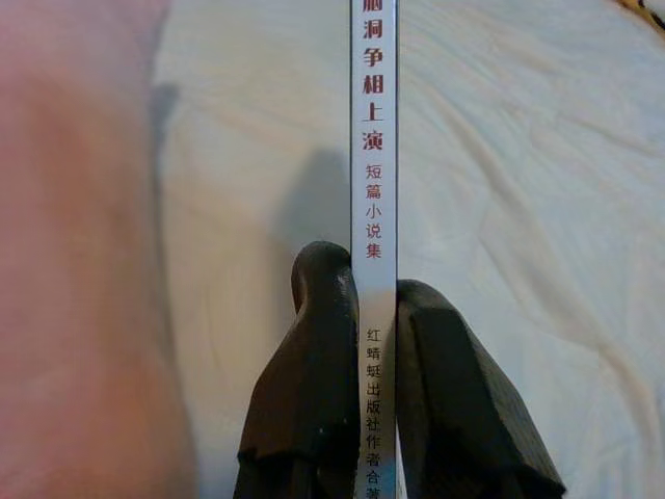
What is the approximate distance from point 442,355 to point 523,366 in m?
0.205

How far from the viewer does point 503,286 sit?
273 millimetres

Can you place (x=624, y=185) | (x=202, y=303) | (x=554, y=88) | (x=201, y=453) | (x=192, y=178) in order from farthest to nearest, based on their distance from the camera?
(x=554, y=88), (x=624, y=185), (x=192, y=178), (x=202, y=303), (x=201, y=453)

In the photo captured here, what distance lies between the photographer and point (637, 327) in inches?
10.70

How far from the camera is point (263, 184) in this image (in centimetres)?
28.9

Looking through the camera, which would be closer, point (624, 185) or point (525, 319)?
point (525, 319)

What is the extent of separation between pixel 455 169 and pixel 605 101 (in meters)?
0.212

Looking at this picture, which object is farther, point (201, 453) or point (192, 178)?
point (192, 178)

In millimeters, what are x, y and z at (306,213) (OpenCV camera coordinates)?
(-19, -24, 279)

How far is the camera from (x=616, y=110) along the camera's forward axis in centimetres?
41.1

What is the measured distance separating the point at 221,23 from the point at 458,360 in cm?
42.8

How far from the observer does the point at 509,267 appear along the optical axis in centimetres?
28.2

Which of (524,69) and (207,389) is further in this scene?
(524,69)

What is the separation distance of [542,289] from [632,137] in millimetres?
220

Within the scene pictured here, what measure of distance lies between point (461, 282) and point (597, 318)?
0.297 ft

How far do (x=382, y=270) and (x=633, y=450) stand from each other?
243 millimetres

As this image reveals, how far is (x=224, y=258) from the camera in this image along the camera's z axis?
0.821 ft

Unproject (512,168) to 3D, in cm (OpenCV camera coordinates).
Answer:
(14.2, -6.6, 33.9)

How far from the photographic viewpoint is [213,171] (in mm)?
290

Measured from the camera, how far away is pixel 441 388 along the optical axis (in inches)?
2.48

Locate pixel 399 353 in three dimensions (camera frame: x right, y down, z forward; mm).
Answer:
(12, 20, 83)

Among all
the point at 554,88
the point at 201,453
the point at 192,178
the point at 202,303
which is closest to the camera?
the point at 201,453

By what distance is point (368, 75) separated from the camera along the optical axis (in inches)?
3.22
